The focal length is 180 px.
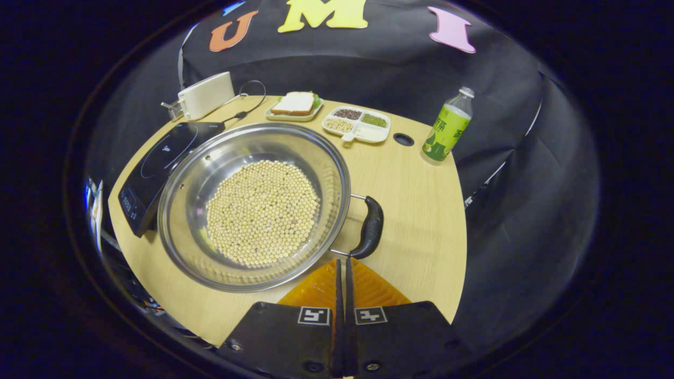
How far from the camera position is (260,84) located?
588 millimetres

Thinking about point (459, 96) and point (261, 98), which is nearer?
point (459, 96)

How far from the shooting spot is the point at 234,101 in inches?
20.88

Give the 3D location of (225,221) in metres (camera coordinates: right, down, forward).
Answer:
(-0.172, 0.054, 0.222)

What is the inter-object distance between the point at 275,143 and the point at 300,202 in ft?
0.400

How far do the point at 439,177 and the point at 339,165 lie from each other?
0.799ft

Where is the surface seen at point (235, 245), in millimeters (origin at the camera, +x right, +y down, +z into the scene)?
(-144, 87, 202)

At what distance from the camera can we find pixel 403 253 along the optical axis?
0.218 m

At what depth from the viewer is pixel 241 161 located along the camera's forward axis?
272 mm

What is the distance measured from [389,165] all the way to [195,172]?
0.361 meters

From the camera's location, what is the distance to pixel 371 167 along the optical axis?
324mm

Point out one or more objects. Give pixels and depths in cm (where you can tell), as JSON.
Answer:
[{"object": "white toaster", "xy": [205, 96]}, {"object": "green bottle", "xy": [446, 131], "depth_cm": 27.1}, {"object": "steel pot", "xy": [254, 206], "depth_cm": 24.3}, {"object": "tabletop", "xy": [420, 211], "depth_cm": 26.6}, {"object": "sandwich plate", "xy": [294, 106], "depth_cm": 40.7}, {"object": "induction cooktop", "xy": [158, 164]}]

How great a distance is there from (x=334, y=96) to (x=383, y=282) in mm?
699

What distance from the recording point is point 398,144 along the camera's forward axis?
38.2 cm

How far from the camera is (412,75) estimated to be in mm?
436

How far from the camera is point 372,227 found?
0.162 m

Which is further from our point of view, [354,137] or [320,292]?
[354,137]

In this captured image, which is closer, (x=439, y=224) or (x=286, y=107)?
(x=439, y=224)
